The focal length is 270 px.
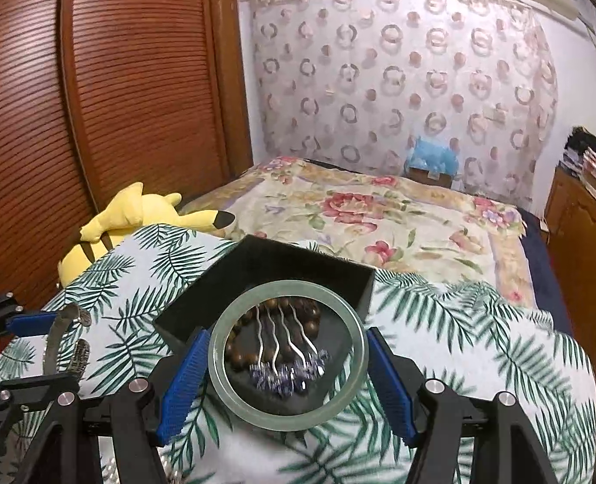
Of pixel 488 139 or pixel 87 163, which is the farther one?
pixel 488 139

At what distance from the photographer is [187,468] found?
12.6 centimetres

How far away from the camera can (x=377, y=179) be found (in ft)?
4.166

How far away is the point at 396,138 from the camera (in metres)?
1.770

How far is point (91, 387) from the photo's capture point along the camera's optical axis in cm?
17.2

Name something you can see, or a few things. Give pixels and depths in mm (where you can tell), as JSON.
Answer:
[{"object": "wooden wardrobe", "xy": [92, 102], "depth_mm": 613}, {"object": "floral bedspread", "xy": [397, 219], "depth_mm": 970}, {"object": "pale green jade bangle", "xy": [223, 389]}, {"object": "brown bead bracelet", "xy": [240, 332]}]

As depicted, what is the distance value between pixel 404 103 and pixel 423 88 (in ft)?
0.636

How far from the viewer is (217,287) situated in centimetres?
23.1

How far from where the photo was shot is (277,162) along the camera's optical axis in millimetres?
1421

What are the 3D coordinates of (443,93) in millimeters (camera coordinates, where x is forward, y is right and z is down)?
(1436, 1002, -1040)

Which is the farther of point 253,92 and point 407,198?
point 253,92

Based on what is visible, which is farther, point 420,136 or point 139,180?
point 420,136

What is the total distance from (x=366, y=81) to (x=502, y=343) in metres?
1.934

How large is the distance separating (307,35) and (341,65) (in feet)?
1.228

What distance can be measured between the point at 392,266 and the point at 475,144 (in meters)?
1.448

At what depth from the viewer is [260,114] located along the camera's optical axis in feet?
7.037

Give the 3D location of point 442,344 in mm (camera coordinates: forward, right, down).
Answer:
(203, 132, 88)

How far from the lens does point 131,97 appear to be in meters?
0.751
